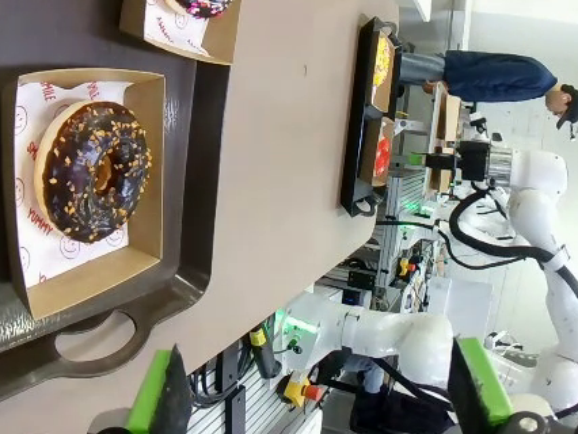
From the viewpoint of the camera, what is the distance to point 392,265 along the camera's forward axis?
8.877 feet

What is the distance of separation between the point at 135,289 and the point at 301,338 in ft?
2.557

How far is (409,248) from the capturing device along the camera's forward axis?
113.60 inches

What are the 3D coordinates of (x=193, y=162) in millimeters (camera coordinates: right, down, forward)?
(-89, -50, 449)

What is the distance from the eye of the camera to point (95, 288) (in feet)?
1.030

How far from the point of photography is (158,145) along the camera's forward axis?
1.158 ft

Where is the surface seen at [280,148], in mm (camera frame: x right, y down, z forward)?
(-12, -89, 639)

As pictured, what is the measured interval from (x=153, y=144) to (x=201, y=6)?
0.116 metres

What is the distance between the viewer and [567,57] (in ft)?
13.375

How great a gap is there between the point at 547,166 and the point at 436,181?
69.49 inches

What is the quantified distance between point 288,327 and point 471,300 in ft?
6.780

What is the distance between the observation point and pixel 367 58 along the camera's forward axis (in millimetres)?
852

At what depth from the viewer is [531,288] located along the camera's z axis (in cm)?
393.0

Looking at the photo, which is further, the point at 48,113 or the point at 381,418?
the point at 381,418

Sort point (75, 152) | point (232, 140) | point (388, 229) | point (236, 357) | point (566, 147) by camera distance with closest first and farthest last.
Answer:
point (75, 152), point (232, 140), point (236, 357), point (388, 229), point (566, 147)

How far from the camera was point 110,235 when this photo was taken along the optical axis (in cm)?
32.1

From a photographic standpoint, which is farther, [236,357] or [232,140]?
[236,357]

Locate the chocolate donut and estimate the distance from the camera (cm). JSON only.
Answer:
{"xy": [94, 170], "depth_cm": 28.6}
